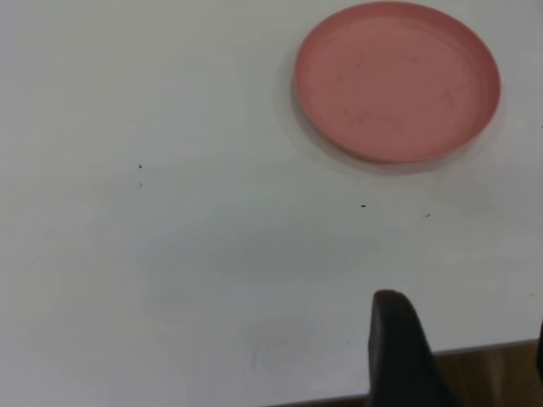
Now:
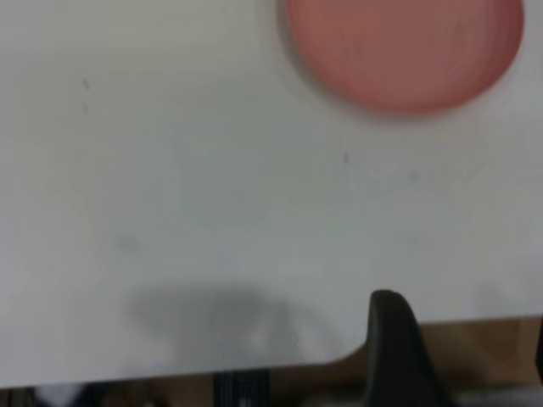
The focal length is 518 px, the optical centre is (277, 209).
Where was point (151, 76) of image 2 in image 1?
[193, 161]
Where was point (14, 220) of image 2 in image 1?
[81, 282]
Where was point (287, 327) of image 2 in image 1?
[326, 359]
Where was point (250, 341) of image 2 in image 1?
[292, 374]
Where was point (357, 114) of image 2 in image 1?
[368, 172]
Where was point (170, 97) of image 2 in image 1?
[209, 174]
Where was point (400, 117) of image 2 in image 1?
[405, 171]
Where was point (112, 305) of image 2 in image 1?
[164, 349]
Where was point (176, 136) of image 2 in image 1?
[215, 203]
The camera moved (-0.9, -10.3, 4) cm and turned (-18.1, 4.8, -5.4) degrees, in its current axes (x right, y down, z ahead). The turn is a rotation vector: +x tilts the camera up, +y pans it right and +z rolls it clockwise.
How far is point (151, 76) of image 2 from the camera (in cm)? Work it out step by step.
Match in image 1: (193, 161)
Lens distortion: small
Corrected for the turn = (193, 161) rotated by (18.1, -4.8, 5.4) degrees = (152, -29)
Parallax in y = -29 - 76 = -105 px
Pixels from centre = -29 - 209 = -238 px
Depth = (focal length * move down - pixels from centre * move ahead) / parallax = (518 * (-10.3) - (-238) * 4) / (-105) = (-5335.4 - (-952)) / (-105) = -4383.4 / (-105) = 41.7 cm
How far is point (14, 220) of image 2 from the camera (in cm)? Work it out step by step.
Match in image 1: (81, 282)
Lens distortion: small
Corrected for the turn = (81, 282) rotated by (18.1, -4.8, 5.4) degrees = (28, 95)
Parallax in y = 95 - 220 = -125 px
Pixels from centre = 95 - 209 = -114 px
Depth = (focal length * move down - pixels from centre * move ahead) / parallax = (518 * (-10.3) - (-114) * 4) / (-125) = (-5335.4 - (-456)) / (-125) = -4879.4 / (-125) = 39.0 cm
